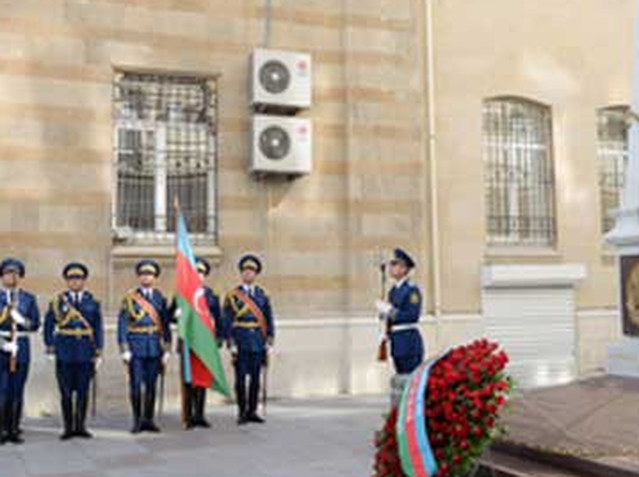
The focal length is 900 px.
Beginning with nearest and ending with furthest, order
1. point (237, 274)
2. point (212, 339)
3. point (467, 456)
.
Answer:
1. point (467, 456)
2. point (212, 339)
3. point (237, 274)

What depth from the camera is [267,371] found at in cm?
1169

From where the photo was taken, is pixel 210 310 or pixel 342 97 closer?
pixel 210 310

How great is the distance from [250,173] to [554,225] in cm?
496

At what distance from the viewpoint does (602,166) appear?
1438 centimetres

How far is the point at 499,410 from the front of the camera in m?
6.37

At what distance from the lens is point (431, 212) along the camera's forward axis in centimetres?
1299

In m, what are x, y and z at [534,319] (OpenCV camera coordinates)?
(3.25, 1.22, 13.53)

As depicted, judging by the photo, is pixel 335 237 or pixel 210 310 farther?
pixel 335 237

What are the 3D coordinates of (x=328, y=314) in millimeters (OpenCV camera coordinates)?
(126, 1016, 12280)

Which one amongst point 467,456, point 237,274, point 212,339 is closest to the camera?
point 467,456

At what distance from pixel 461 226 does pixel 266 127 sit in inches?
130

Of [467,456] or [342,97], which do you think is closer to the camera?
[467,456]

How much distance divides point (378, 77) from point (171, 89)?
2886 mm

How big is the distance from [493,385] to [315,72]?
7078 millimetres

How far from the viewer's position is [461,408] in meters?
6.30

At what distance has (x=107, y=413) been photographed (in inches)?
439

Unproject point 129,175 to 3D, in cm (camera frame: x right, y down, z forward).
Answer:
(-245, -82, 1181)

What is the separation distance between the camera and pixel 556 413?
751cm

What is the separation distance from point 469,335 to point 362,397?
2011 millimetres

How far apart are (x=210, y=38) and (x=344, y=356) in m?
4.63

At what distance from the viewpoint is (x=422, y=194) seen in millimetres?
12855

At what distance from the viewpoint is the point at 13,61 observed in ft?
36.5
